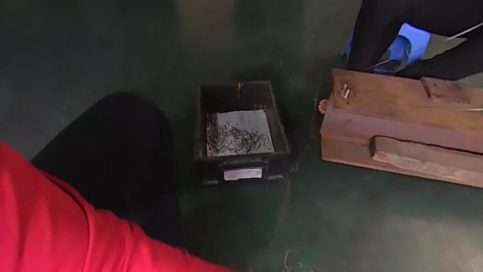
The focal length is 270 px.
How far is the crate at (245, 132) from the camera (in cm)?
83.2
